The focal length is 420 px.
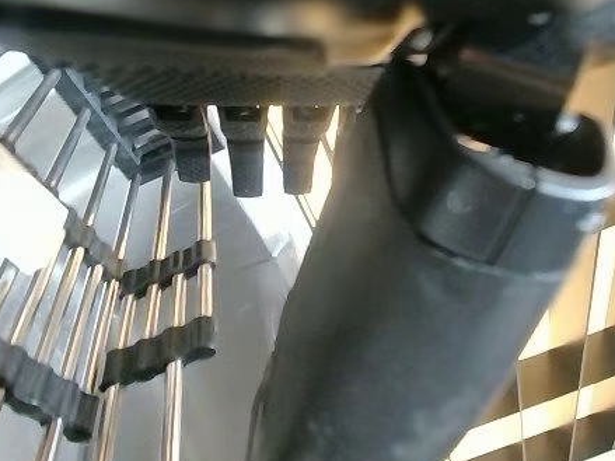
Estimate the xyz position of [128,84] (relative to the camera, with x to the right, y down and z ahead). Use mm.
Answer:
(-32, -26, 77)

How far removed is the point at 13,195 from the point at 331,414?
0.604 ft

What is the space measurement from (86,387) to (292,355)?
0.17m

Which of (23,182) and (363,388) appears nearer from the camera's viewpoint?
(363,388)

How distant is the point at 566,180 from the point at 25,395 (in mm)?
202

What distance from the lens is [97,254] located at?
24.7 centimetres

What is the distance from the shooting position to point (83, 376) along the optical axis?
20.7cm

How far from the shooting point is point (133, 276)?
0.836ft

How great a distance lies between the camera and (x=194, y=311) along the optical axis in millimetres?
240

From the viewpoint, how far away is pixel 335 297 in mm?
68

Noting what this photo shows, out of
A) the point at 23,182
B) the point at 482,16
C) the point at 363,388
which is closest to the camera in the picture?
the point at 482,16

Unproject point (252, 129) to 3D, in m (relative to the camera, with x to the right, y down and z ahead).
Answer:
(-0.017, -0.030, 0.129)

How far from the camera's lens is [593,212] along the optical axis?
0.160 feet

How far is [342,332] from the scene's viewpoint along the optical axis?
0.226 feet

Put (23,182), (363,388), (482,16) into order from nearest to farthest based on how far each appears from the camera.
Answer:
(482,16) → (363,388) → (23,182)

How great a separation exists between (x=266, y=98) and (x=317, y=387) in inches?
2.10

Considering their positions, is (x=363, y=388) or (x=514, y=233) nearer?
(x=514, y=233)

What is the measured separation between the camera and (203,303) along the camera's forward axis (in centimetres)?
22.7

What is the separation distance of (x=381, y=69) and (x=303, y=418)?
0.06m

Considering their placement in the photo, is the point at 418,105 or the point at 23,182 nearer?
the point at 418,105

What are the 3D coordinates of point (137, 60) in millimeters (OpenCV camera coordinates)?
(-25, -24, 62)

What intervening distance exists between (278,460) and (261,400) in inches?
0.50

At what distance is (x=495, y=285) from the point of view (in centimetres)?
5.4
